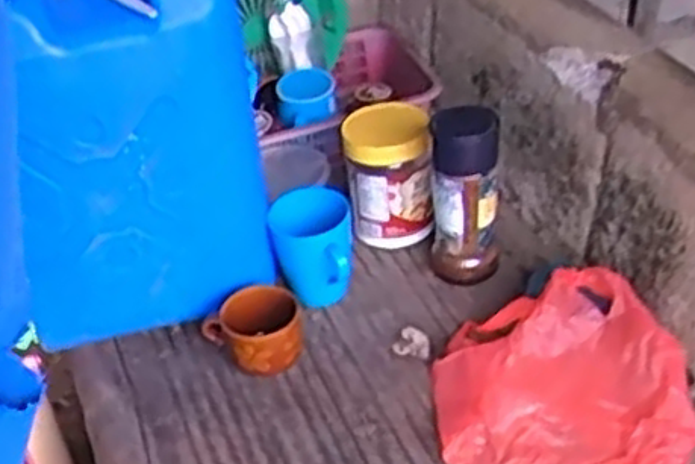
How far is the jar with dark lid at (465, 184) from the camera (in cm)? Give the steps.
Opposite edges: (465, 105), (465, 284)
True size: about 18.9 cm
Apparent size = 284 - 105 = 179 px
Focal length: about 960 px
Depth = focal length * true size / apparent size = 960 * 18.9 / 179 = 101.4 cm
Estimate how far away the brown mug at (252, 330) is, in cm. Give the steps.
Opposite edges: (200, 330), (303, 330)
True size: about 10.7 cm
Apparent size = 303 - 200 = 103 px
Depth = focal length * true size / apparent size = 960 * 10.7 / 103 = 99.7 cm
